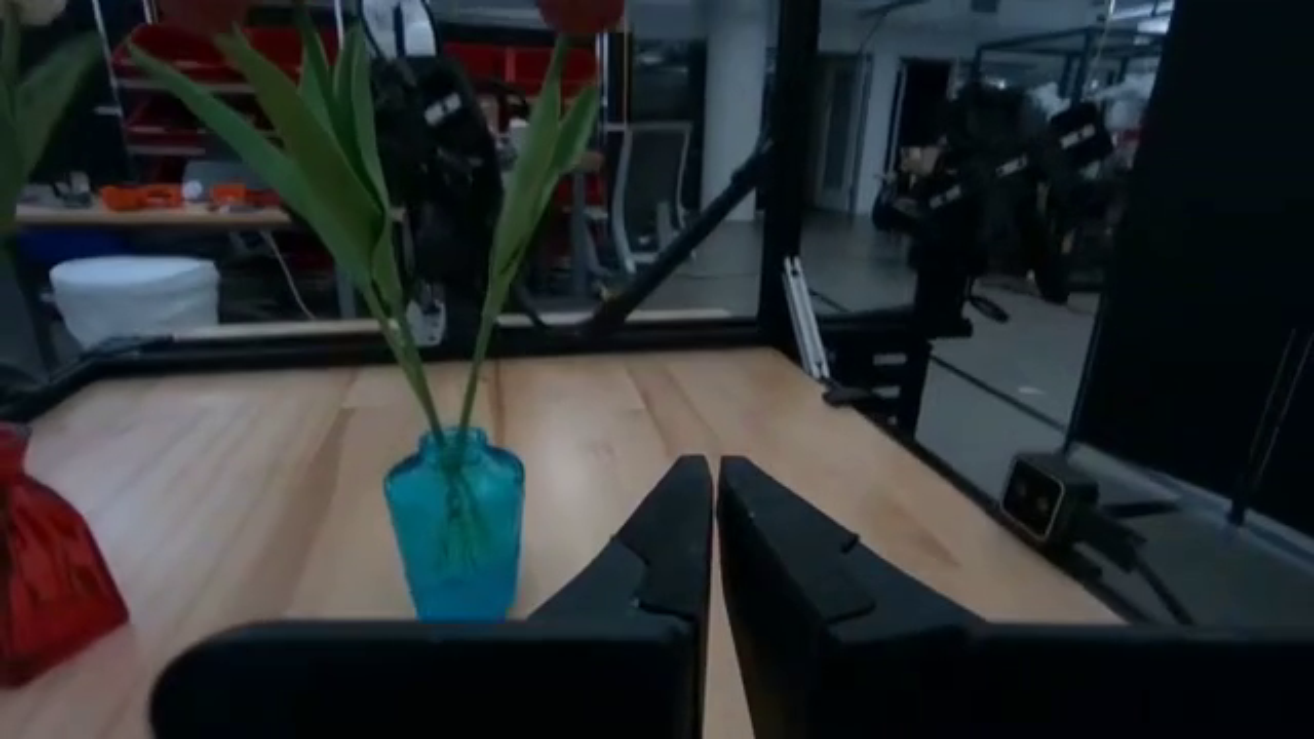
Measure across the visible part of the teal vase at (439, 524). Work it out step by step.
Physical span: about 6.4 cm
Endpoints: (393, 524), (522, 524)
Span in the image = 522 - 393 = 129 px
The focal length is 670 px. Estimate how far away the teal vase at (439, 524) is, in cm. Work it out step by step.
Depth = focal length * physical span / span in the image = 670 * 6.4 / 129 = 33.2 cm
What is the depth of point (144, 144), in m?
3.023
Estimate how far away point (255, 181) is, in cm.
252.8
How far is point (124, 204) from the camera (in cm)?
228.4
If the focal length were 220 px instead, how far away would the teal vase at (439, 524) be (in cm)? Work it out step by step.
Depth = focal length * physical span / span in the image = 220 * 6.4 / 129 = 10.9 cm
